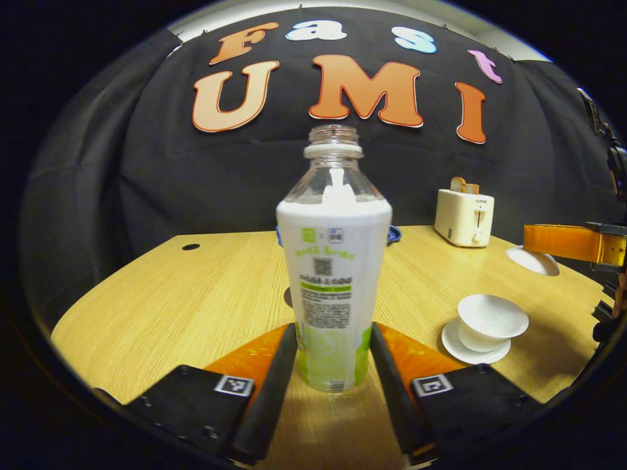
Query: What's the distance from my viewpoint to point 398,326 in cm? Roughly is fine. Digits only.
Result: 21
Query: What's the depth to point 279,136 in cm? Roughly is fine. Digits only.
Result: 55
Query: Judging from the image, how far is point 398,326 from point 277,142 in cm? Roughly is fine. Digits only.
Result: 59
Query: Is point 453,183 less than 20 cm from the camera?
Result: nope
Query: how far point 262,361 from point 453,183
Use cm. Roughly is fine. Digits only.
Result: 70
